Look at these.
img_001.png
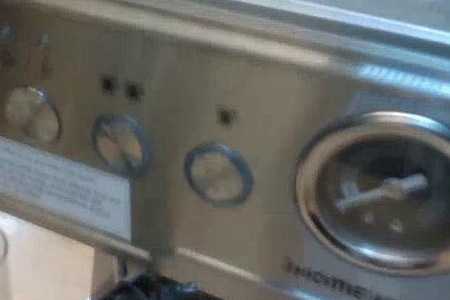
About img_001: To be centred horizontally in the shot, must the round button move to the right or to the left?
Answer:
Right.
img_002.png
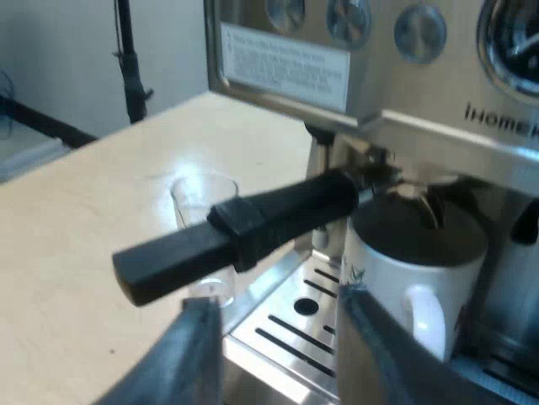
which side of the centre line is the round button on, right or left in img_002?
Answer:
Right.
